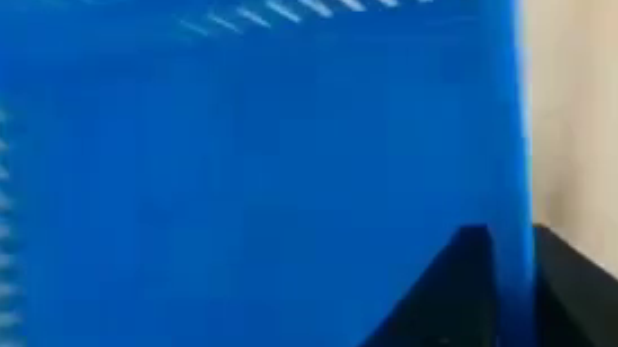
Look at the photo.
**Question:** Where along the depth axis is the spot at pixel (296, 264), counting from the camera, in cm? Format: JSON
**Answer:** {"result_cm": 16.8}

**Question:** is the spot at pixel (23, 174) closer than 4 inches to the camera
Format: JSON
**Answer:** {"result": false}

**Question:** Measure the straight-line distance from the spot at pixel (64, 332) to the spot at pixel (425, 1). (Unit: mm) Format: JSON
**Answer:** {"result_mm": 119}

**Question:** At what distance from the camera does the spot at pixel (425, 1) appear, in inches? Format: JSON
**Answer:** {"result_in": 6.0}

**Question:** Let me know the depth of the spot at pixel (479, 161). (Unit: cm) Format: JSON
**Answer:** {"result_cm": 14.8}

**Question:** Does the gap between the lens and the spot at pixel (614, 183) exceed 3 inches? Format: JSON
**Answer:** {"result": true}

